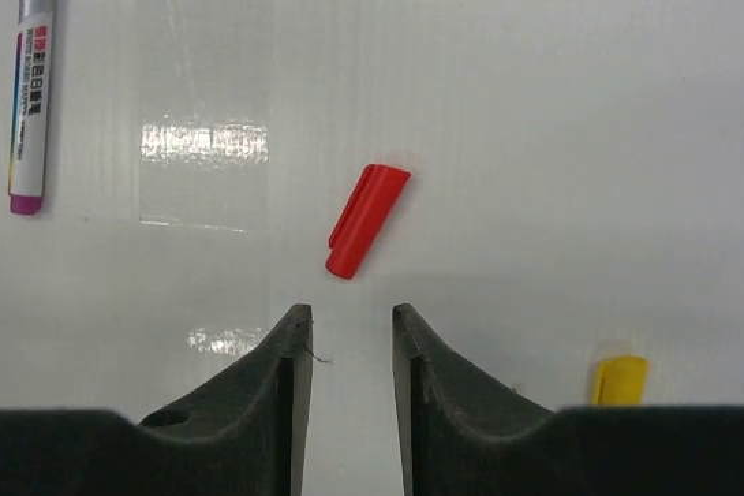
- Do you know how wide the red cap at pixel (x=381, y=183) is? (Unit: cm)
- Around 1.4 centimeters across.
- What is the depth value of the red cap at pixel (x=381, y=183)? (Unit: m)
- Looks like 0.173 meters.
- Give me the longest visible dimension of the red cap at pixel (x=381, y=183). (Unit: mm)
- I'd say 40 millimeters.
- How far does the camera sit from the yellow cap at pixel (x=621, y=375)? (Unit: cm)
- Approximately 17.6 centimeters.
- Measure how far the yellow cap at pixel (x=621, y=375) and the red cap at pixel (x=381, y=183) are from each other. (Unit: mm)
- My estimate is 101 millimeters.
